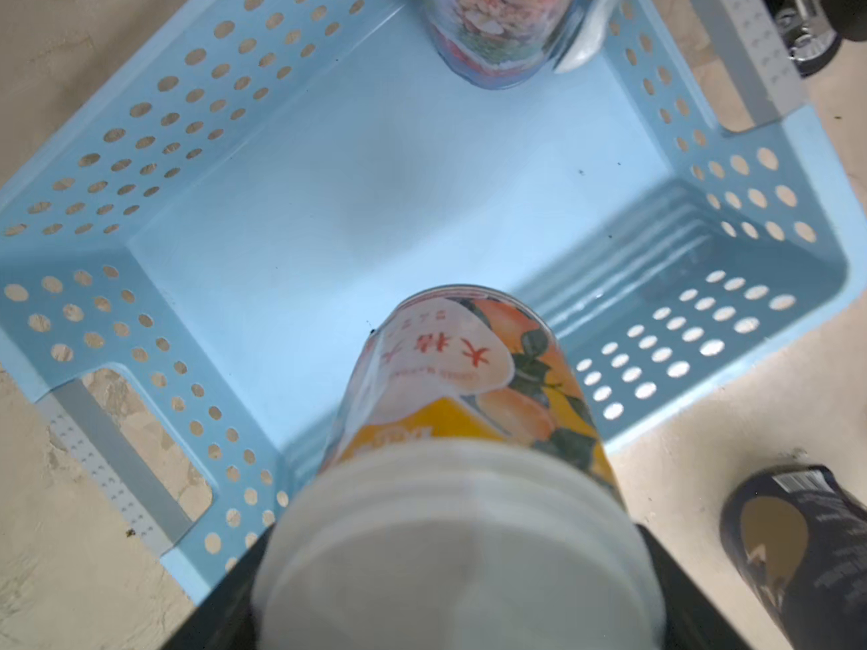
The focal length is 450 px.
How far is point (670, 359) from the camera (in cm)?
18.8
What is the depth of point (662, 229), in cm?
23.4
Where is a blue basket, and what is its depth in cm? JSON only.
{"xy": [283, 175], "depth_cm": 23.7}
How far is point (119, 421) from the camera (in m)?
0.272
